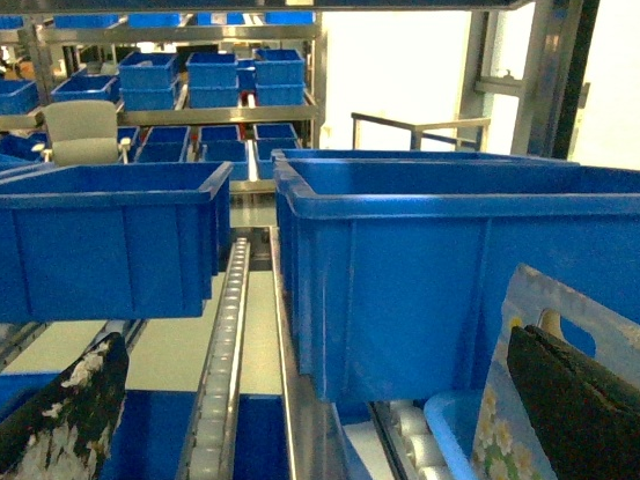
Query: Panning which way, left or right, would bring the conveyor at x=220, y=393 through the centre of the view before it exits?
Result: left
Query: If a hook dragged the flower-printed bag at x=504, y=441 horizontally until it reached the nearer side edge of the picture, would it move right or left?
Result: right
